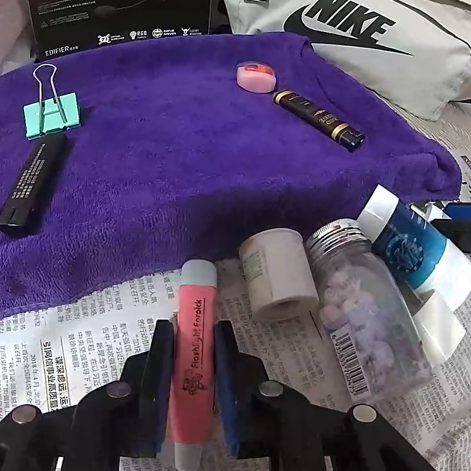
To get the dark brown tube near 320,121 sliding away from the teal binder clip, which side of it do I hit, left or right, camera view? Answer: left
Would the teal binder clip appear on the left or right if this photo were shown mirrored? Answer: right
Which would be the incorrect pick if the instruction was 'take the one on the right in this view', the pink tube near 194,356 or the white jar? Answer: the pink tube
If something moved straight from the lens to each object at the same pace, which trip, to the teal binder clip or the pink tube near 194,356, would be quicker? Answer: the pink tube
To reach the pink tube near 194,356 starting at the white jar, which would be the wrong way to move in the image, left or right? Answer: right
